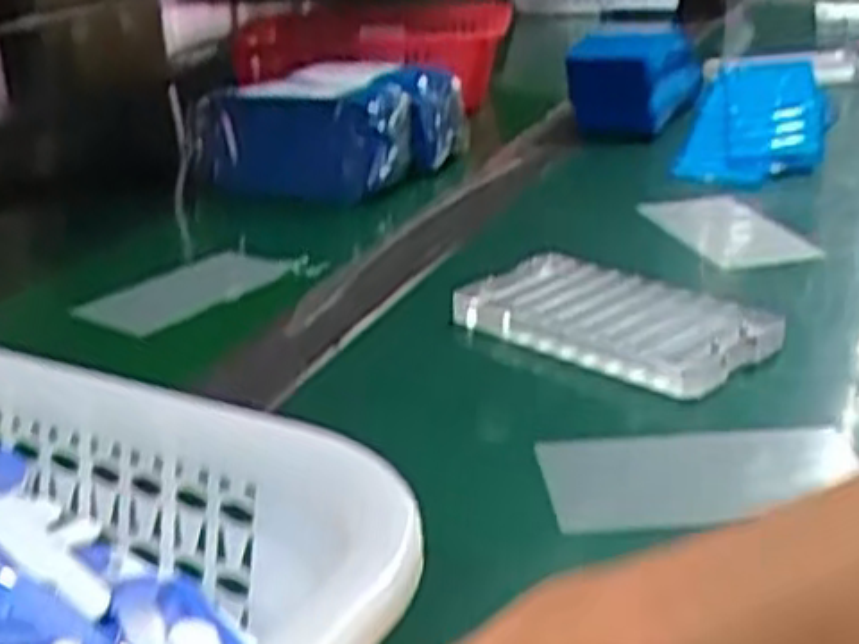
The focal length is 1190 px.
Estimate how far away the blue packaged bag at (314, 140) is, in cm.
77.3
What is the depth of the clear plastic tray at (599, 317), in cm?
50.0
